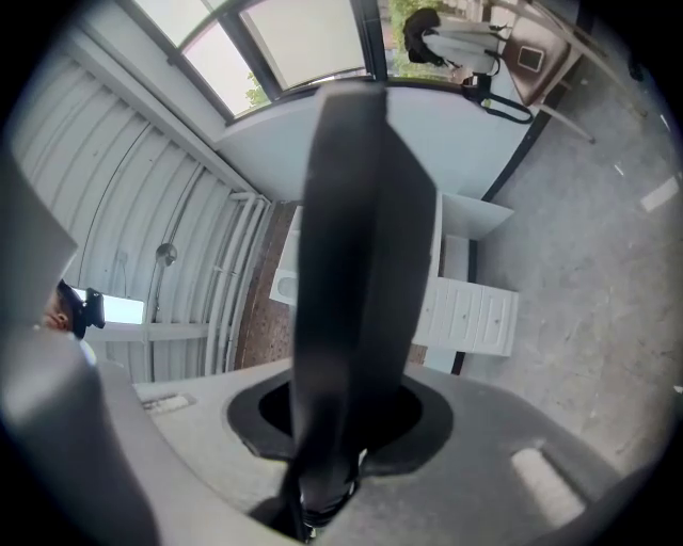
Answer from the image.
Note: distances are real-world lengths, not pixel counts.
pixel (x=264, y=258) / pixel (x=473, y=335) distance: 2.25 m.
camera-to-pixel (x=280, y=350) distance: 1.69 m.
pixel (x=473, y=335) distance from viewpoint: 0.74 m.
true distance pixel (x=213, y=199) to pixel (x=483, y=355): 3.16 m.
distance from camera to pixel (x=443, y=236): 1.45 m.
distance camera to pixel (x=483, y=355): 0.93 m.
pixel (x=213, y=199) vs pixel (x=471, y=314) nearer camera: Pixel (x=471, y=314).
